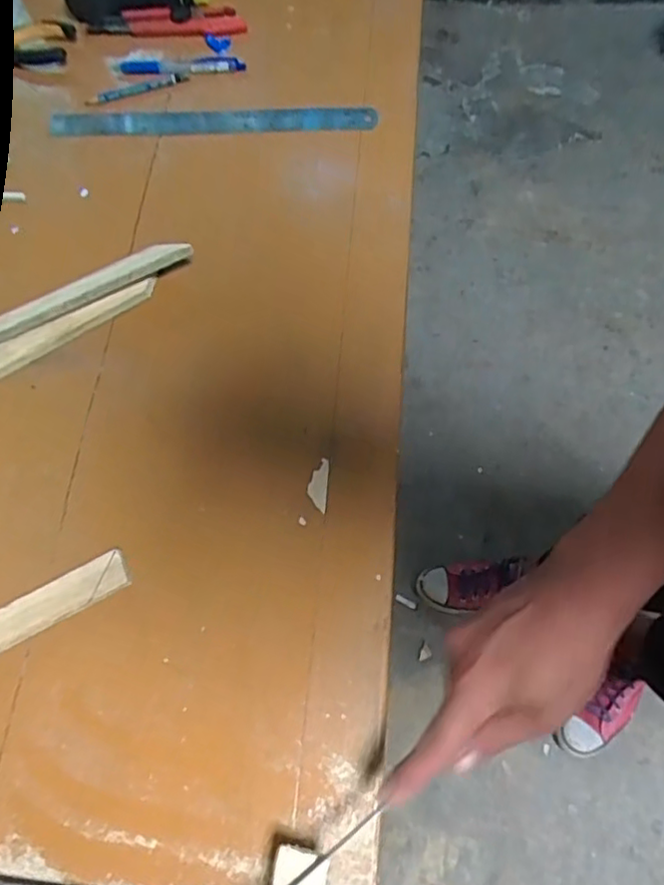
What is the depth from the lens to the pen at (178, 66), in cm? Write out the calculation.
Edge pixels: (110, 66), (246, 65)
Real span across the view ~ 13.7 cm
Span in the image = sqrt((246 - 110)**2 + (66 - 65)**2) = 136 px
Focal length ~ 620 px
Distance from the camera = focal length * real span / span in the image = 620 * 13.7 / 136 = 62.5 cm
